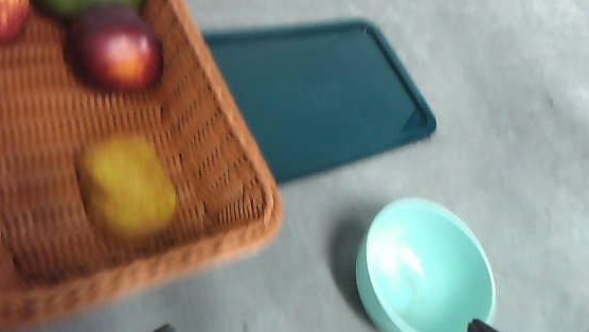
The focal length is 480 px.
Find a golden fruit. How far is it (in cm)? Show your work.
Location: (127, 187)
Edges: (105, 139), (146, 235)
Span in the image = √((146 - 105)² + (235 - 139)²) = 104 px
Actual span ≈ 6.6 cm
Distance = focal length · actual span / span in the image = 480 · 6.6 / 104 = 30.5 cm
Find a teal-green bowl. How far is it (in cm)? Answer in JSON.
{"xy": [426, 272], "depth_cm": 44.5}
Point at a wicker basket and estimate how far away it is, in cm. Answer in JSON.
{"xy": [247, 156], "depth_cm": 34.3}
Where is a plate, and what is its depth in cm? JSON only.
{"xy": [314, 93], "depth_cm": 48.4}
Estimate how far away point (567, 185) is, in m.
0.604
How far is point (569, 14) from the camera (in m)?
0.837
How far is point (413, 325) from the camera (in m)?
0.407
